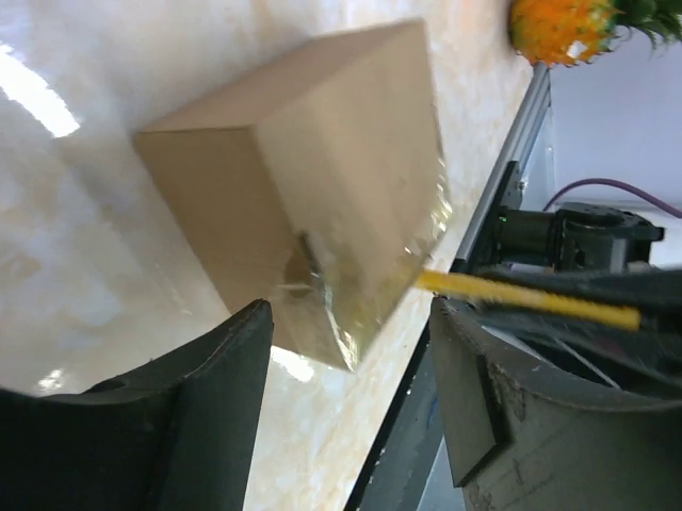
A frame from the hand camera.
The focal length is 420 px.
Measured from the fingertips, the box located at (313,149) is 5.7 centimeters away.
